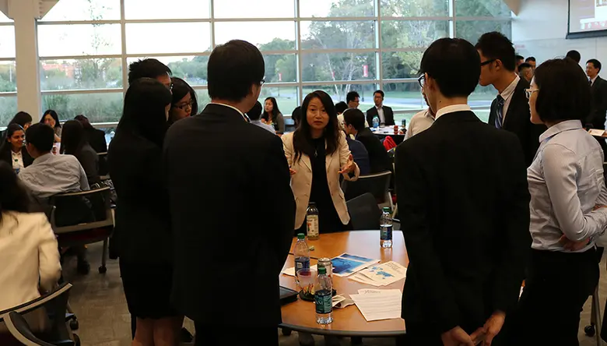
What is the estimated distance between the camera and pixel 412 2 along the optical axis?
12.6m

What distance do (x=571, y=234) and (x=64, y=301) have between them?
198 centimetres

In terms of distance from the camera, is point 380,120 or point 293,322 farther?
point 380,120

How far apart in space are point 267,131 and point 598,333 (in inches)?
102

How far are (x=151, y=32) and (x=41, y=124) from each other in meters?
7.48

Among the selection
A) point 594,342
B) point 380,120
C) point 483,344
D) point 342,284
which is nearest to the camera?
point 483,344

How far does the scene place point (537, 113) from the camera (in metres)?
2.29

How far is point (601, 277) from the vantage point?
4516 millimetres

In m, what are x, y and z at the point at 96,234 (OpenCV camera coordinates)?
(-1.70, 0.50, 4.75)

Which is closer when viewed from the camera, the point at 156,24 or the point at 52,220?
the point at 52,220

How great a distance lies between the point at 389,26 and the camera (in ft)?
41.3

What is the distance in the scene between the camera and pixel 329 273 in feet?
7.70

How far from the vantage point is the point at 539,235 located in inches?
90.4

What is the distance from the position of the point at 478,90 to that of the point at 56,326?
42.5 feet

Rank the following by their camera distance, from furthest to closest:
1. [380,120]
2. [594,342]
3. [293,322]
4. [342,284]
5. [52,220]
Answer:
[380,120] → [52,220] → [594,342] → [342,284] → [293,322]

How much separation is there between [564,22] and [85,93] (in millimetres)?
9876

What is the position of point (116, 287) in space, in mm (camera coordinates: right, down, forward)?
(-1543, 946, 4750)

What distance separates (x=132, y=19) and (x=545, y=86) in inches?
416

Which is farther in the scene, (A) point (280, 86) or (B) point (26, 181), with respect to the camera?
(A) point (280, 86)

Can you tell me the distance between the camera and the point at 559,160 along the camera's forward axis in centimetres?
213

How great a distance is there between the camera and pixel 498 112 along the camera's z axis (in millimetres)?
3365

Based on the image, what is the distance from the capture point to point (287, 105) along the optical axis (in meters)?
12.4

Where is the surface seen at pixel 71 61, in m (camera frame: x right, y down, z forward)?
(-4.63, -2.22, 11.52)
